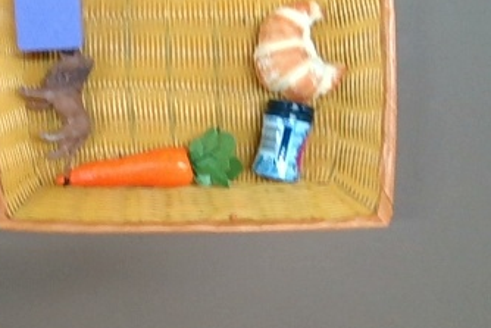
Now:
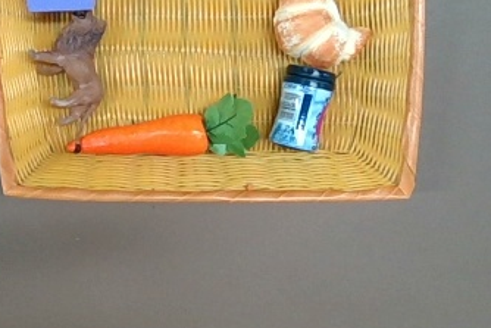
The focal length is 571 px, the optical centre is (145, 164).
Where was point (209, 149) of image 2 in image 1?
[194, 180]
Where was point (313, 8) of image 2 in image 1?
[291, 45]
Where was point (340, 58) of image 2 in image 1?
[317, 92]
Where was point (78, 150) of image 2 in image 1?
[67, 183]
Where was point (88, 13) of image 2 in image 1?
[76, 51]
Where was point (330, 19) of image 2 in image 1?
[307, 56]
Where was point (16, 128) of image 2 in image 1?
[6, 162]
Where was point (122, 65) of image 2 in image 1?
[109, 100]
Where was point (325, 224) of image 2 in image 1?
[308, 252]
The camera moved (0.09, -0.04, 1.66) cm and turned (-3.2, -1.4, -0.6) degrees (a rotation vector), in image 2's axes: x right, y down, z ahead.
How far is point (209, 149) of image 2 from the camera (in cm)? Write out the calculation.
Match in image 1: (194, 180)
Lens distortion: small
Corrected for the turn = (194, 180) rotated by (3.2, 1.4, 0.6) degrees = (208, 149)
Parallax in x = 208 − 209 = -1 px, too small to triangulate
Depth by eye ≈ 56.7 cm
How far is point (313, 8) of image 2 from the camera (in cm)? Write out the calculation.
Match in image 1: (291, 45)
Lens distortion: small
Corrected for the turn = (291, 45) rotated by (3.2, 1.4, 0.6) degrees = (309, 12)
Parallax in x = 309 − 313 = -4 px, too small to triangulate
Depth by eye ≈ 52.1 cm
